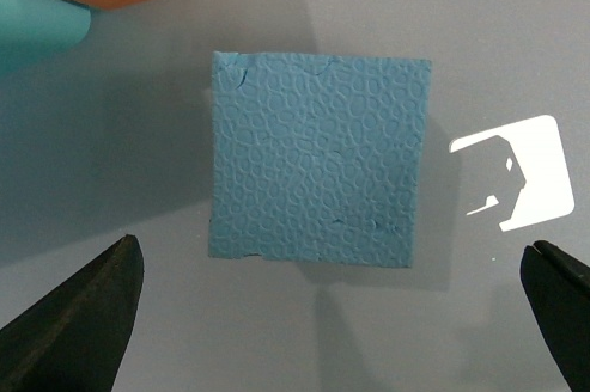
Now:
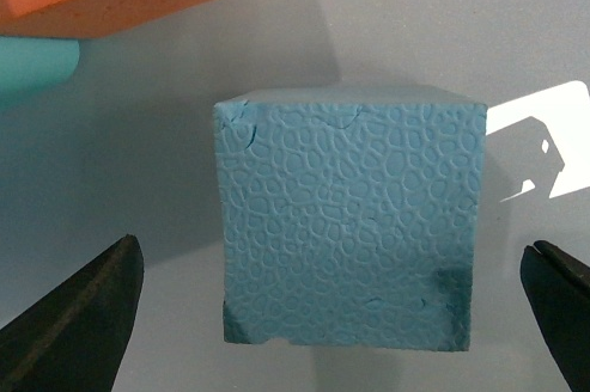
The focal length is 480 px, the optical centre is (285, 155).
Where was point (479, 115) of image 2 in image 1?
[425, 69]
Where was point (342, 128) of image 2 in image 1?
[316, 74]
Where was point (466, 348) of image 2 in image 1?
[409, 265]
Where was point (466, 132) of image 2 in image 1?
[414, 82]
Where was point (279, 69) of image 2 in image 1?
[265, 47]
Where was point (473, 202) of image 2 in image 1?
[418, 140]
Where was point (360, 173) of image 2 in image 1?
[329, 113]
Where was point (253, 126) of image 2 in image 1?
[244, 70]
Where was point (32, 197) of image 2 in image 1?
[34, 153]
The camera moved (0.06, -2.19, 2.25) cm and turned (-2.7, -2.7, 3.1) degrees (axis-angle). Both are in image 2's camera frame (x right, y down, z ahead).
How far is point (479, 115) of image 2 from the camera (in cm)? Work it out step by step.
Same point in image 1: (425, 69)
Lens distortion: small
With the camera's turn undone = (425, 69) rotated by (2.7, 2.7, -3.1) degrees = (446, 36)
Disparity in y = 36 - 115 = -79 px
Pixels from centre = 36 - 155 = -119 px
Depth = (focal length * move down - pixels from centre * move ahead) / disparity = (480 * (-2.19) - (-119) * 2.25) / (-79) = (-1051.2 - (-267.75)) / (-79) = -783.45 / (-79) = 9.9 cm
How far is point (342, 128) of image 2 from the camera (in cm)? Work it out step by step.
Same point in image 1: (316, 74)
Lens distortion: small
With the camera's turn undone = (316, 74) rotated by (2.7, 2.7, -3.1) degrees = (334, 48)
Disparity in y = 48 - 128 = -80 px
Pixels from centre = 48 - 155 = -107 px
Depth = (focal length * move down - pixels from centre * move ahead) / disparity = (480 * (-2.19) - (-107) * 2.25) / (-80) = (-1051.2 - (-240.75)) / (-80) = -810.45 / (-80) = 10.1 cm
